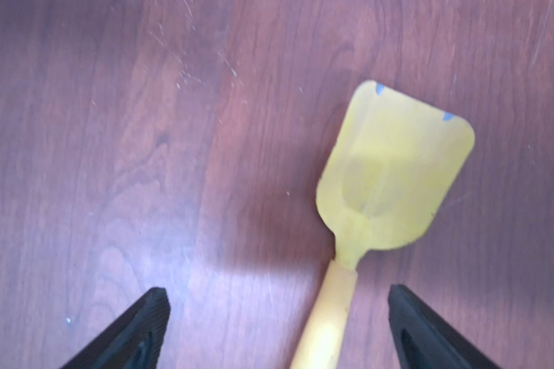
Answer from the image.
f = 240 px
Query: quick check: the yellow spade at pixel <392, 169> left or right of the tool tip
Result: Right
Query: vertical offset of the yellow spade at pixel <392, 169> from the tool axis in the gripper frame? Use centimetres.
Result: Up: 2.2 centimeters
Query: How far does the hand need to go straight ahead to be even with the yellow spade at pixel <392, 169>? Use centimetres.
Result: 6.6 centimeters
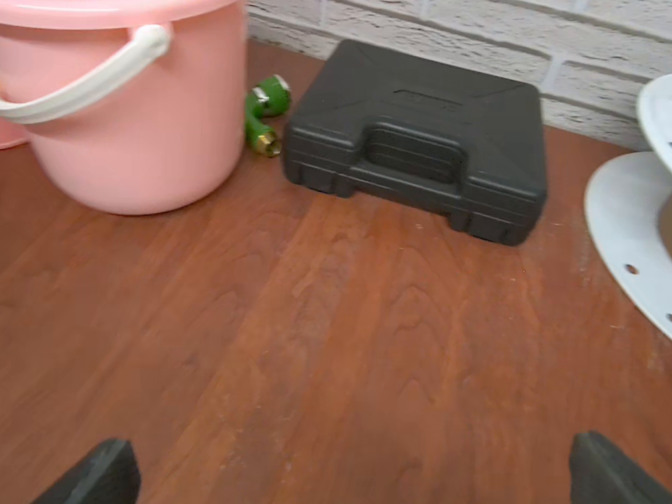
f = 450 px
Query: quick check: the small green fitting at pixel <265, 111> left or right of the tool tip
Result: Left
Query: How far does the hand need to go straight ahead to be even with the small green fitting at pixel <265, 111>? Use centimetres.
Result: 41.3 centimeters
